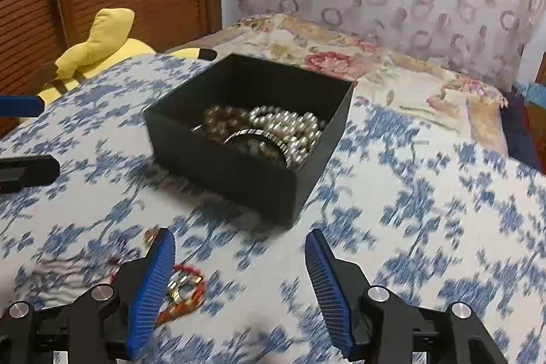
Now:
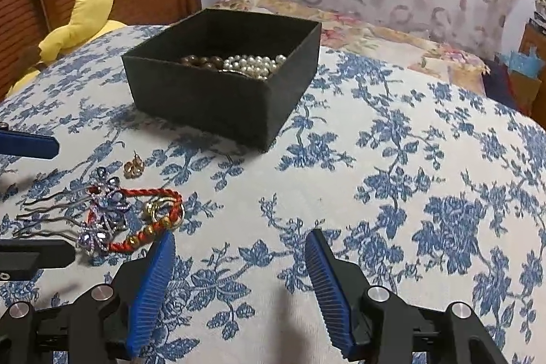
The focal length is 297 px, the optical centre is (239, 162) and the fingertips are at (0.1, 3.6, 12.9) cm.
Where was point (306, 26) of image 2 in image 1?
[338, 86]
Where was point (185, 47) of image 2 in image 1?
[209, 97]
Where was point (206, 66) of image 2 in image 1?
[232, 123]
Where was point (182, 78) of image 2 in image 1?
[208, 149]
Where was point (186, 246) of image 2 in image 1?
[207, 327]
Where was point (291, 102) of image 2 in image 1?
[317, 171]
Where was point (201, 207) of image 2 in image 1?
[223, 287]
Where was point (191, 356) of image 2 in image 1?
out of view
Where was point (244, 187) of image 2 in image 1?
[267, 268]
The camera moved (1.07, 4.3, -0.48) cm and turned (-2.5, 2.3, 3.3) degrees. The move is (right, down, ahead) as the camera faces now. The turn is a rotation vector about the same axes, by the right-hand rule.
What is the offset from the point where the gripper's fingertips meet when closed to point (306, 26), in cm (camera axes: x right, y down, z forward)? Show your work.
Match in image 1: (338, 86)
Lens distortion: too large to triangulate
Depth by eye ~ 25.0 cm
Right of the camera ~ 6.2 cm
Down from the camera ~ -12.7 cm
From the fingertips = (right, down, depth) - fingertips = (6.2, -12.7, 25.0) - (0.1, 3.6, 12.9) = (6.1, -16.3, 12.1) cm
If I closed now, would that point be between the fingertips? no
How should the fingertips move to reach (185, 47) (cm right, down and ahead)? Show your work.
Match in image 1: (209, 97)
Lens distortion: too large to triangulate
Depth by eye ~ 28.1 cm
Right of the camera ~ -5.4 cm
Down from the camera ~ -11.7 cm
From the fingertips = (right, down, depth) - fingertips = (-5.4, -11.7, 28.1) - (0.1, 3.6, 12.9) = (-5.5, -15.3, 15.2) cm
If I closed now, would that point be between the fingertips? no
